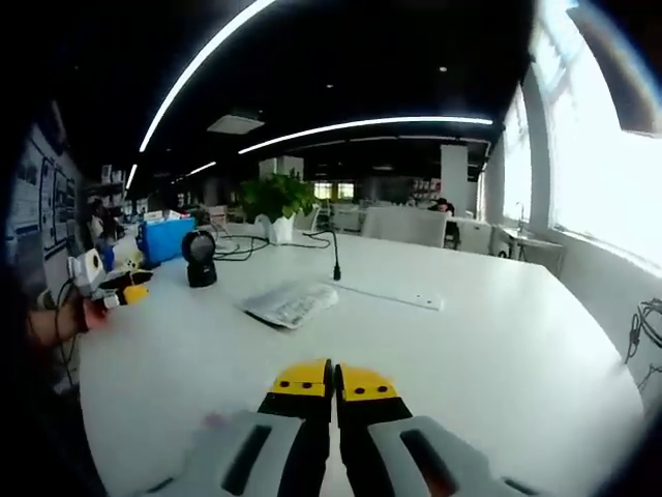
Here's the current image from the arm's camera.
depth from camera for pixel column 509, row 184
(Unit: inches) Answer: around 106.6 in
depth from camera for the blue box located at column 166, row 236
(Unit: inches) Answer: around 23.9 in
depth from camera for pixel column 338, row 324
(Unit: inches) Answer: around 13.9 in
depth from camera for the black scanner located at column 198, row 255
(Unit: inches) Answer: around 17.4 in
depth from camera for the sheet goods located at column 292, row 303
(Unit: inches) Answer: around 15.0 in
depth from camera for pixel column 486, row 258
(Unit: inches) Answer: around 30.9 in
